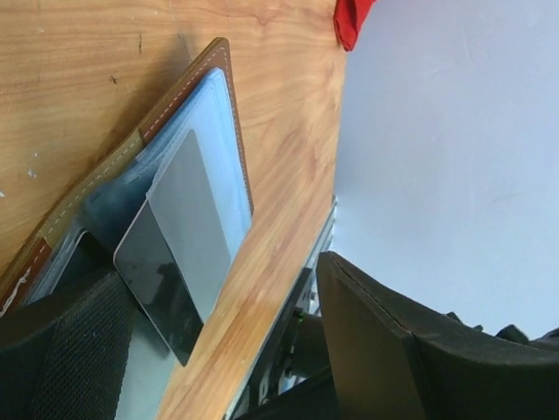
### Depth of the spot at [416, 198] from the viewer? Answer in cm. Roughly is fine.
69

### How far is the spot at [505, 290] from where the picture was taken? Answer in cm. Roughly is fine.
70

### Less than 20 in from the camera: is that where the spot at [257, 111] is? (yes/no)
yes

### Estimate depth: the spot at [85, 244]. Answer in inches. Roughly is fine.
5

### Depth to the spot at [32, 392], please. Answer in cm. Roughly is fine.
7

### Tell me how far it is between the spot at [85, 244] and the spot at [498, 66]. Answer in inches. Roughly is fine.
24

